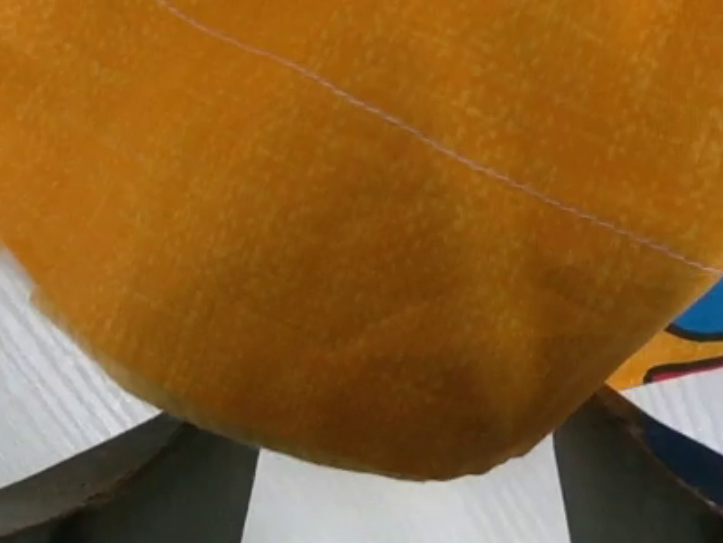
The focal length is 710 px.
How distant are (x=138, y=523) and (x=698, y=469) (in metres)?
0.07

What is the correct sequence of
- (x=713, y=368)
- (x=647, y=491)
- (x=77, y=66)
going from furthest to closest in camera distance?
(x=713, y=368) → (x=77, y=66) → (x=647, y=491)

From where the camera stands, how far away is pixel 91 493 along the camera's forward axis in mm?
83

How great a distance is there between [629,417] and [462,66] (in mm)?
59

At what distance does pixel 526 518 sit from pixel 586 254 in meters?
0.10

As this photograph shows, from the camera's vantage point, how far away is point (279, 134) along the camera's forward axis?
3.63 inches

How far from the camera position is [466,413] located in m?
0.10

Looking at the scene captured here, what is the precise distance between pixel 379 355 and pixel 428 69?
0.04 m

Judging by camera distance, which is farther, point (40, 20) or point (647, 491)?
point (40, 20)

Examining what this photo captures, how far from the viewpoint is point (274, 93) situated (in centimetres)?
9.3

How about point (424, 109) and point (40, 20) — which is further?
point (40, 20)

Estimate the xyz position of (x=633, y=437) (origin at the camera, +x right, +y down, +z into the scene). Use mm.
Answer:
(39, 24, 97)

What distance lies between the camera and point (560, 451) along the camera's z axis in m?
0.14

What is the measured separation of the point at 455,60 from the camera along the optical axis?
3.46 inches

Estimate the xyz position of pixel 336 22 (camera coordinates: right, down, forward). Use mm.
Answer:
(-3, -32, 91)

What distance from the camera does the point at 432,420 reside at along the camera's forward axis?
0.328 ft

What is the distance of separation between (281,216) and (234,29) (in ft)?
0.09

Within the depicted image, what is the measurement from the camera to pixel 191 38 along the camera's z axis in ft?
0.33

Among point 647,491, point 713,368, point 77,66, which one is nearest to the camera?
point 647,491

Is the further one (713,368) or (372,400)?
(713,368)

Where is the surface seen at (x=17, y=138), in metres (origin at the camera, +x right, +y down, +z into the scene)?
(-0.056, -0.022, 0.120)

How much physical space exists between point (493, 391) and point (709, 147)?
4.4 centimetres

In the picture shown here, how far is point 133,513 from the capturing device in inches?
3.32
